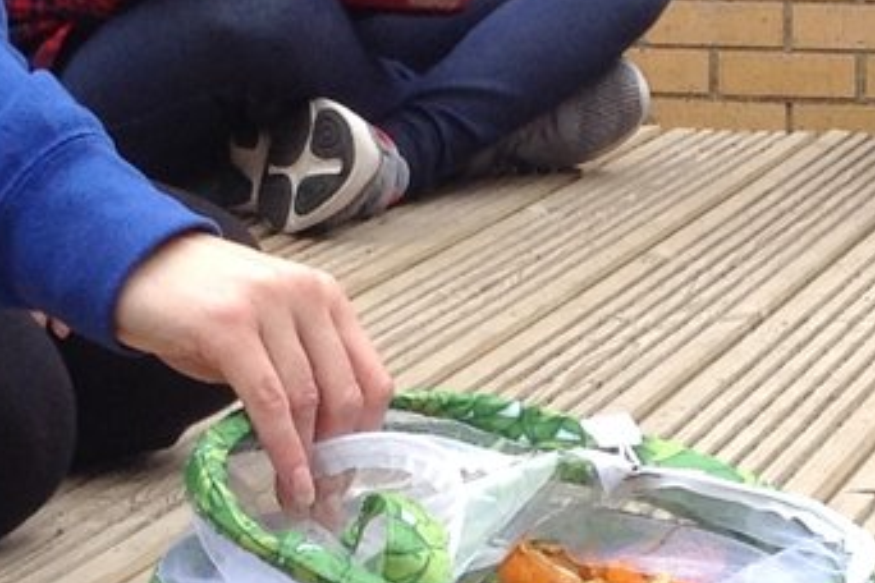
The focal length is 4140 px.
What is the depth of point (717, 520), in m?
2.220
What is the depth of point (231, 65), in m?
3.032
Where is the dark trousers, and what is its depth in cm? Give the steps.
Pixel: (369, 57)
Endpoints: (78, 98), (666, 1)
Size in pixels = √((666 − 78)² + (98 − 1)²) = 596 px
Real size ≈ 46.1 cm
Distance = focal length × real size / size in pixels = 4140 × 46.1 / 596 = 320.2 cm
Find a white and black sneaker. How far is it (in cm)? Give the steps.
Pixel: (574, 126)
Endpoints: (469, 172), (648, 88)
Size in pixels = √((648 − 469)² + (172 − 88)²) = 198 px
Real size ≈ 15.7 cm
Distance = focal length × real size / size in pixels = 4140 × 15.7 / 198 = 328.3 cm
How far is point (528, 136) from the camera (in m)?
3.270
